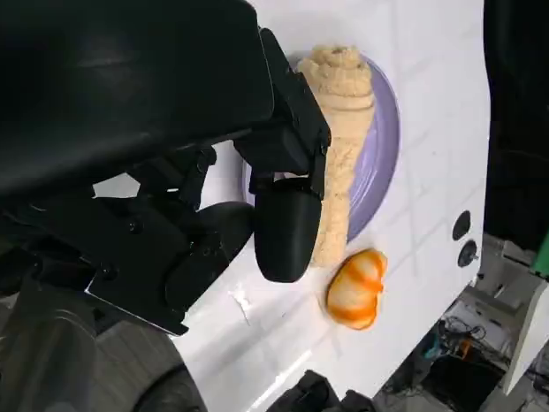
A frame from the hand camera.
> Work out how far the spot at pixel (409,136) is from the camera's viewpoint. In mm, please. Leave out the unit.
425
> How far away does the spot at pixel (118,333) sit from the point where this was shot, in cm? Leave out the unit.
87.3
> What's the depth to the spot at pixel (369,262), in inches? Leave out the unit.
16.5
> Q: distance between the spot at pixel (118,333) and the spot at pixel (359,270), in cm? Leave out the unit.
71.7
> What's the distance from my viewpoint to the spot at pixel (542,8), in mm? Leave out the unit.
598
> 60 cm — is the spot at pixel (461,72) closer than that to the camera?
yes
